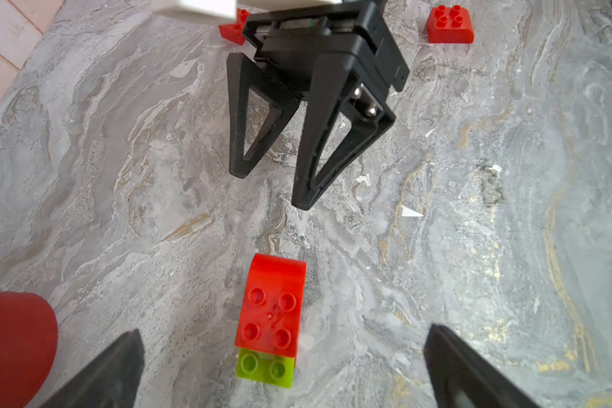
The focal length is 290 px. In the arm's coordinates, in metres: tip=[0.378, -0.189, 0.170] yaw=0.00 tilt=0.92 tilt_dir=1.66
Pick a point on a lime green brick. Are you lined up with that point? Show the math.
Lime green brick: pixel (261, 367)
Where the gripper would land if lowered vertically: (298, 333)
Offset right in the image: about -0.021 m
Offset up in the image: about -0.016 m
Image right, in the arm's axes = (cos(yaw), sin(yaw)) = (cos(0.00), sin(0.00)) = (1.000, 0.000)
Image up, in the arm's axes = (-sin(yaw), cos(yaw)) = (0.000, 1.000)
Move = offset right * image right + offset up * image up = -0.021 * (1.000, 0.000) + (-0.016) * (0.000, 1.000) = (-0.021, -0.016) m
Target = tip + move = (0.378, -0.189) + (-0.021, -0.016) = (0.357, -0.205) m
Distance to move = sqrt((-0.021)^2 + (-0.016)^2) = 0.026 m
Lined up (within 0.02 m)? 0.026 >= 0.02, so no
